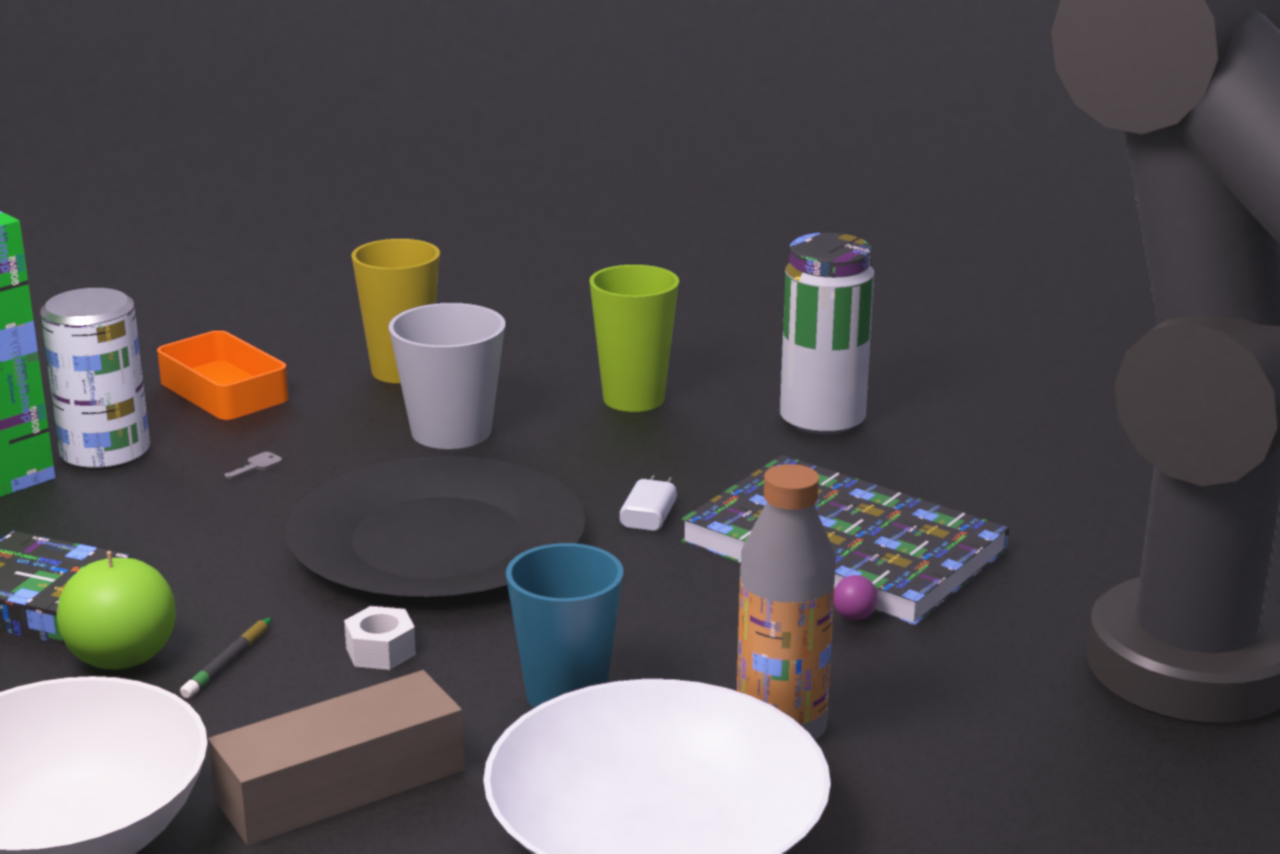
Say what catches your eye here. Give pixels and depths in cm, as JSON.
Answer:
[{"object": "ball", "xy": [855, 597], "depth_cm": 123.6}, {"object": "cup", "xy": [450, 373], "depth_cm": 144.2}]

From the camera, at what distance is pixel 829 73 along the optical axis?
8.096 feet

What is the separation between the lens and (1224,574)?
113.0 centimetres

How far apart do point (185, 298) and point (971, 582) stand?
2.658 feet

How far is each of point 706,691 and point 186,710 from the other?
11.41 inches

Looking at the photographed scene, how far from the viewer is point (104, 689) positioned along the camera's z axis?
1092mm

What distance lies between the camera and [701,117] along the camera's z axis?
2.287 m

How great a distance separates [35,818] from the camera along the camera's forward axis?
3.457ft

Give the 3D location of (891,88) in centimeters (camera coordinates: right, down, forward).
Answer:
(31.0, -41.8, 240.5)

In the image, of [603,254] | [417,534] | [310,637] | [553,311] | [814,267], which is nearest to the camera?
[310,637]

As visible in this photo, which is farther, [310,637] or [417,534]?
[417,534]

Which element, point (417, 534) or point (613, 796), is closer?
point (613, 796)

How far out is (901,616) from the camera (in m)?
1.254

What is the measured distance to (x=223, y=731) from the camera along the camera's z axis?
1137mm

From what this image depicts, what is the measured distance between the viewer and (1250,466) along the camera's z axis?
1.070 meters

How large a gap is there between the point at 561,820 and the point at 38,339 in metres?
0.828

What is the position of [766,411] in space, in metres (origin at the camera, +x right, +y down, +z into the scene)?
(0.100, -0.012, 1.543)

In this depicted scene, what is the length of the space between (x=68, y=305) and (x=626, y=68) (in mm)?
1203
